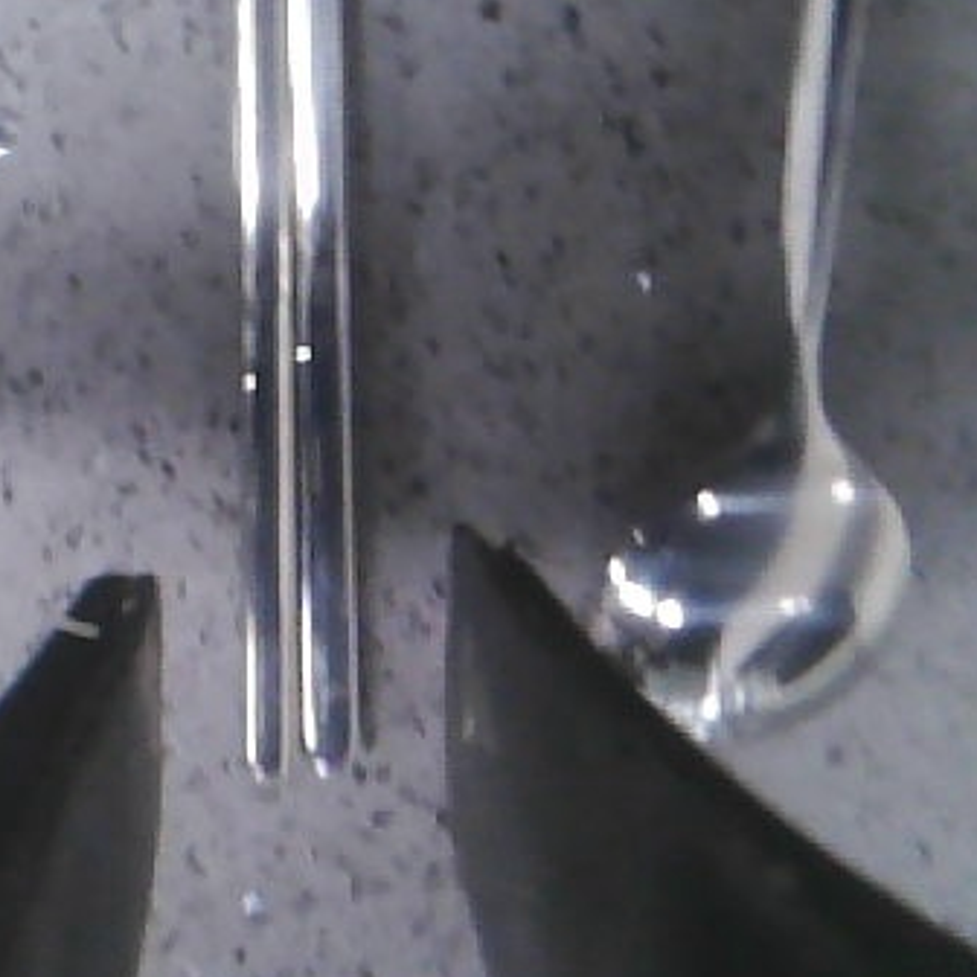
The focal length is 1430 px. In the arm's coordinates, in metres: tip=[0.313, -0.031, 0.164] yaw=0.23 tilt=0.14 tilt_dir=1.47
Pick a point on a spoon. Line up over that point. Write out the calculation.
Spoon: pixel (745, 603)
Going straight down, the gripper lands at: (298, 458)
Offset right in the image ≈ 0.054 m
Offset up in the image ≈ -0.022 m
Image right, in the arm's axes = (cos(yaw), sin(yaw)) = (cos(0.23), sin(0.23)) = (0.974, 0.228)
Image up, in the arm's axes = (-sin(yaw), cos(yaw)) = (-0.228, 0.974)
Move = offset right × image right + offset up × image up = 0.054 × (0.974, 0.228) + (-0.022) × (-0.228, 0.974) = (0.058, -0.009) m
Goal = tip + move = (0.313, -0.031) + (0.058, -0.009) = (0.371, -0.040) m
Distance to move = √(0.058² + (-0.009)²) = 0.059 m
Lined up already (within 0.02 m)? 0.059 ≥ 0.02, so no
